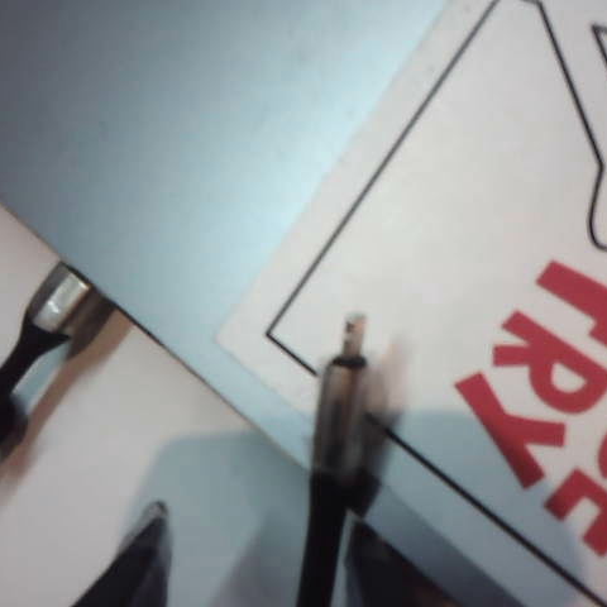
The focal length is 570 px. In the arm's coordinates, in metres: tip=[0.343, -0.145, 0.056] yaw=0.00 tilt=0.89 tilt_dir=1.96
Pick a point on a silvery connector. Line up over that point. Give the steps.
Silvery connector: pixel (61, 296)
Spot straight below the gripper: (316, 526)
Gap right in the image ~ -0.058 m
Gap up in the image ~ 0.049 m
Image right, in the arm's axes = (cos(yaw), sin(yaw)) = (cos(0.00), sin(0.00)) = (1.000, 0.000)
Image up, in the arm's axes = (-sin(yaw), cos(yaw)) = (0.000, 1.000)
Move = gap right * image right + gap up * image up = -0.058 * (1.000, 0.000) + 0.049 * (0.000, 1.000) = (-0.058, 0.049) m
Goal = tip + move = (0.343, -0.145) + (-0.058, 0.049) = (0.285, -0.096) m
Distance to move = sqrt((-0.058)**2 + 0.049**2) = 0.076 m
Lined up before the move (within 0.02 m)? 0.076 >= 0.02, so no
